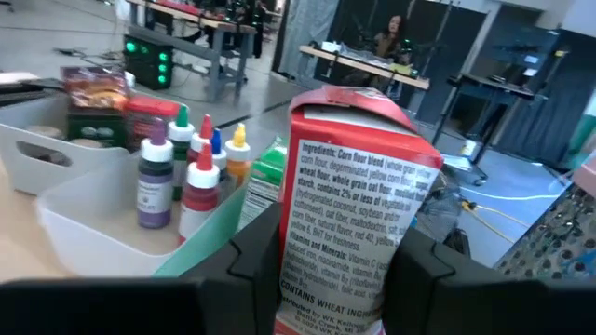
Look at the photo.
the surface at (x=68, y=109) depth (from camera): 0.36 m
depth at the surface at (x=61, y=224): 0.23 m
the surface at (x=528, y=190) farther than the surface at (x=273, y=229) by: 3.09 m
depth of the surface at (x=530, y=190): 3.19 m
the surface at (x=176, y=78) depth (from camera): 3.77 m
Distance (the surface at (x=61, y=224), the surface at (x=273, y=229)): 0.23 m
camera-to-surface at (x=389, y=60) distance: 2.92 m
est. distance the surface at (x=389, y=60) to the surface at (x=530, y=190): 2.06 m
